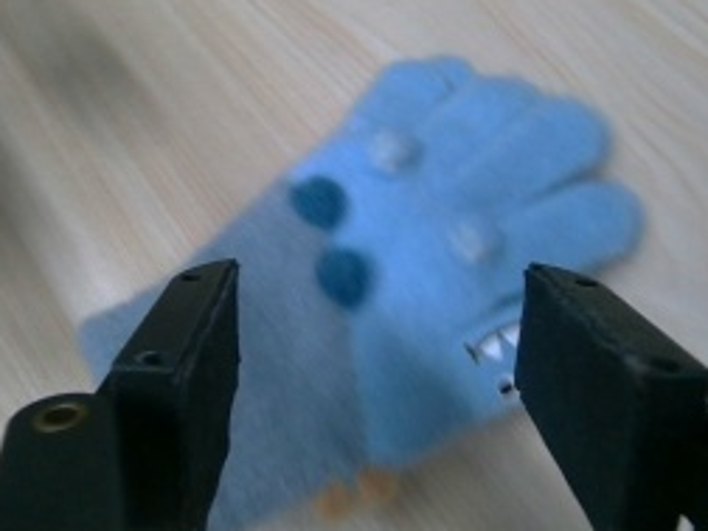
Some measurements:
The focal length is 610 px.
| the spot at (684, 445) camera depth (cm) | 7 |
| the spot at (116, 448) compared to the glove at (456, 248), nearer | spot at (116, 448) |
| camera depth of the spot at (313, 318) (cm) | 15 |
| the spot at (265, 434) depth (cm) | 14 |
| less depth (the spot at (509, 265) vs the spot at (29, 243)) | spot at (509, 265) |
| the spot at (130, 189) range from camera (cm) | 18 |
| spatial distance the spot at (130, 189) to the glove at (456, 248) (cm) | 10 |
